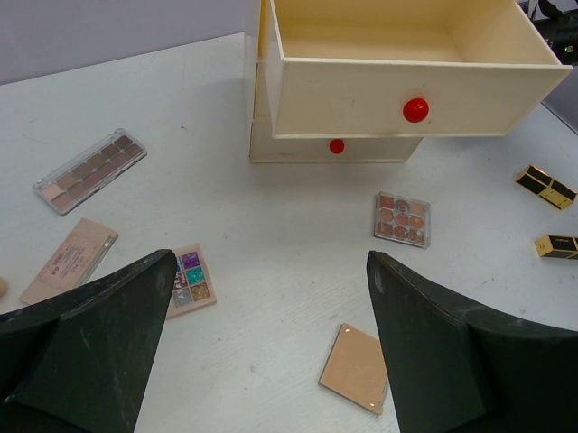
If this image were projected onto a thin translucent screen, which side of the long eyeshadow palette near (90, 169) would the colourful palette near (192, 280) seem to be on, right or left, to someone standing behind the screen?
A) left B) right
A) left
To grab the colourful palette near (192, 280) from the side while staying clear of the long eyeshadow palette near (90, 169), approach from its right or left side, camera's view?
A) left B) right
B) right
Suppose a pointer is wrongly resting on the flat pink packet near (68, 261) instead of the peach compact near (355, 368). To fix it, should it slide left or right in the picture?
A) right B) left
A) right
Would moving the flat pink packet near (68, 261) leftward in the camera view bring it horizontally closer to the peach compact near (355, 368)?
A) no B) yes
A) no
